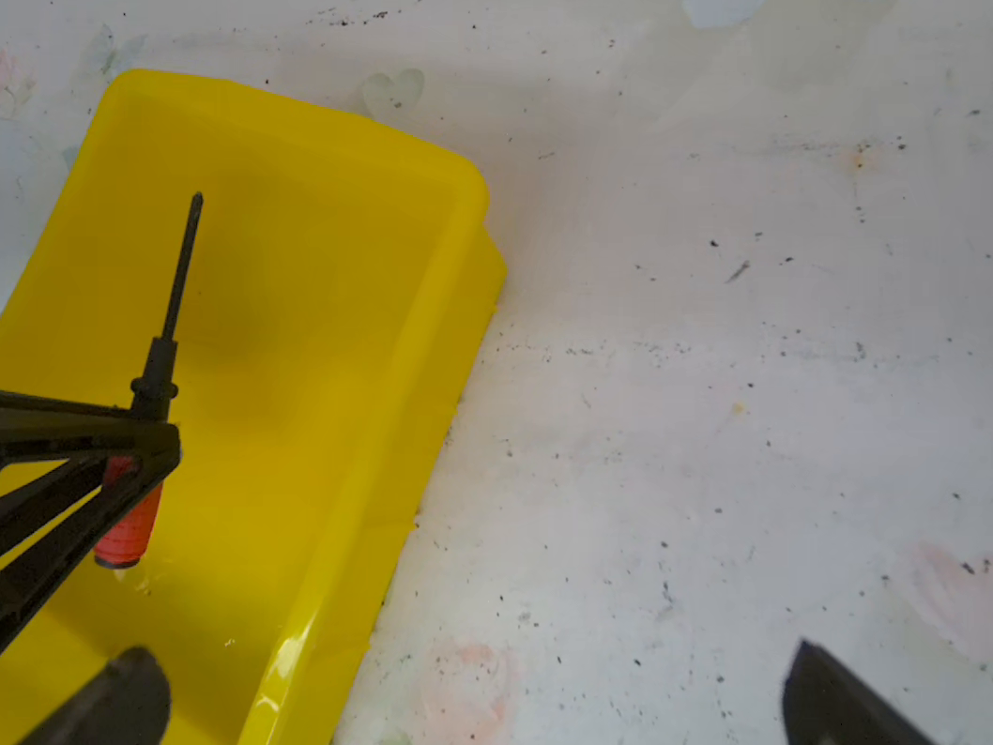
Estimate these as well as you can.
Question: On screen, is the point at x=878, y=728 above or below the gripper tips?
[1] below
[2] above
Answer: [1]

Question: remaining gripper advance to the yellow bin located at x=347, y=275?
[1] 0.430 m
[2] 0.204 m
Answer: [2]

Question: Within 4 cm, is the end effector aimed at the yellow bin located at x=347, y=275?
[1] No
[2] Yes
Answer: [1]

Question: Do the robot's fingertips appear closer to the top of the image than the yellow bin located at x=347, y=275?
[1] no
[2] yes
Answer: [1]

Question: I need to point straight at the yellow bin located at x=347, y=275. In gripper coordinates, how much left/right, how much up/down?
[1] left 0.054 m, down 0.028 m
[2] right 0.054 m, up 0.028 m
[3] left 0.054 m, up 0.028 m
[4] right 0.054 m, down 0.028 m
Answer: [1]

